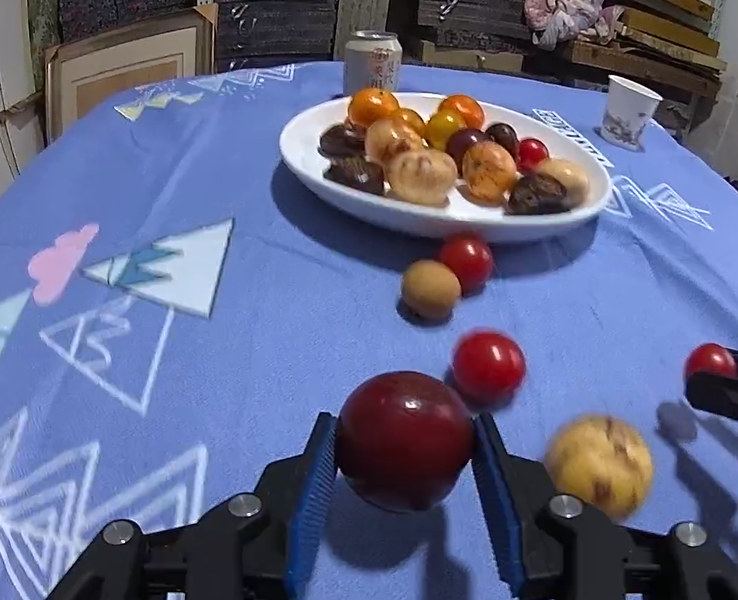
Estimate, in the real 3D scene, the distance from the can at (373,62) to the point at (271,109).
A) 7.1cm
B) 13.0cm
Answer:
B)
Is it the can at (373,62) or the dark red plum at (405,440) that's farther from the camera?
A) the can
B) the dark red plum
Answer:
A)
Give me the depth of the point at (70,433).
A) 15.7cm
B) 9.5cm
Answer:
A)
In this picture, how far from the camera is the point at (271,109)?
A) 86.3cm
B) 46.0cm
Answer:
B)
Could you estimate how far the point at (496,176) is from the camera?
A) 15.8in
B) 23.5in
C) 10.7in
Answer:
C)
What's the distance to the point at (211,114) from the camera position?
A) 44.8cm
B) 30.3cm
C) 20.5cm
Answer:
A)
